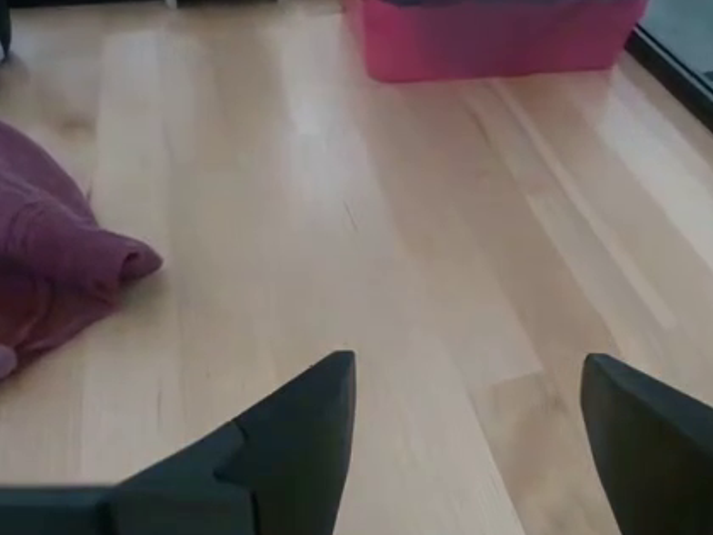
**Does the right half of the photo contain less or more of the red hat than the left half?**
less

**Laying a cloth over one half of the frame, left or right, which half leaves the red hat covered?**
left

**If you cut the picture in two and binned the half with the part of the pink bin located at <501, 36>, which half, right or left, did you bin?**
right

